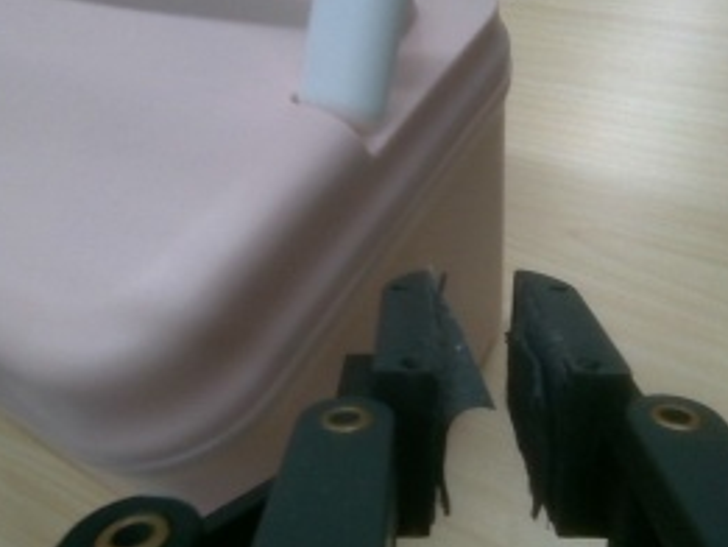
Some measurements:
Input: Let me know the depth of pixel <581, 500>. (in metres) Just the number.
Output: 0.07
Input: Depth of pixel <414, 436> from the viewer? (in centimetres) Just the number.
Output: 7
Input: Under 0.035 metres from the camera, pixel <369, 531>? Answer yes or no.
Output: No.
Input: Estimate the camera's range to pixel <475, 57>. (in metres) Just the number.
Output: 0.16
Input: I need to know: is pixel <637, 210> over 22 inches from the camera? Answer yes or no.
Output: No.
